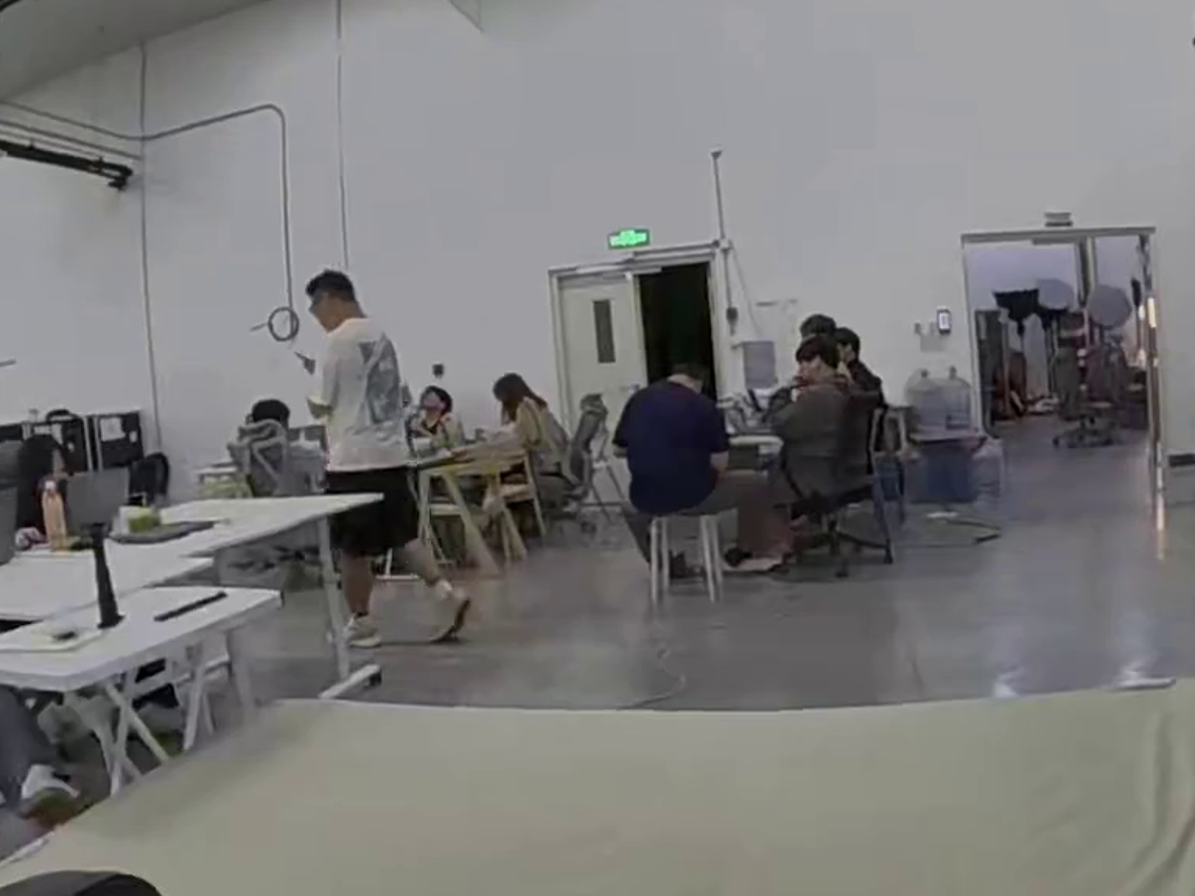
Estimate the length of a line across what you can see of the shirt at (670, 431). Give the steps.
True size: about 61.0 cm
Endpoints: (659, 382), (689, 508)
Size in the image = sqrt((689 - 659)^2 + (508 - 382)^2) = 130 px
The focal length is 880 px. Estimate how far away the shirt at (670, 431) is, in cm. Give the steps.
Distance = focal length * true size / size in the image = 880 * 61.0 / 130 = 412.9 cm
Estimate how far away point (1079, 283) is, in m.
7.111
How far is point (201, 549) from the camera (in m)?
2.297
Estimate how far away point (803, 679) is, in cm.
323.9
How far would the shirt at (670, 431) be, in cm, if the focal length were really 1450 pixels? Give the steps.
Distance = focal length * true size / size in the image = 1450 * 61.0 / 130 = 680.4 cm
